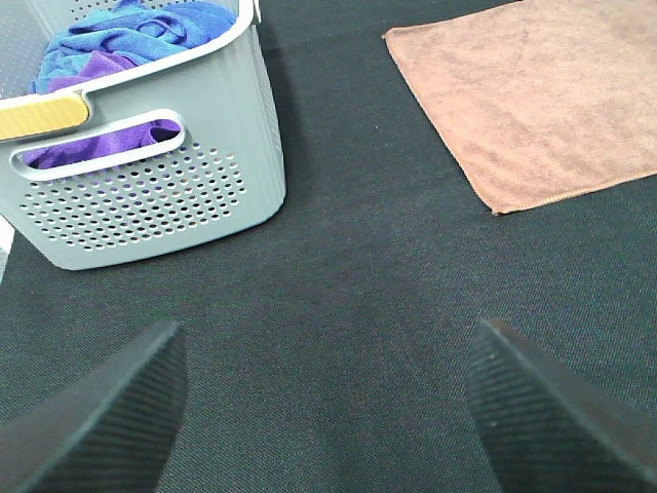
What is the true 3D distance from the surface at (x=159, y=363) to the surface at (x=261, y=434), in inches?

11 inches.

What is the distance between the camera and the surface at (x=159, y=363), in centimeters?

10 centimeters.

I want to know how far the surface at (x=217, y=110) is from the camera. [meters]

0.36 meters.

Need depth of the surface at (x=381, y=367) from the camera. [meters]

0.38 meters.

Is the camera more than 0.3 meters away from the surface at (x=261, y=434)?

Yes.

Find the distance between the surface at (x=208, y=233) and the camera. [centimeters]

46 centimeters.

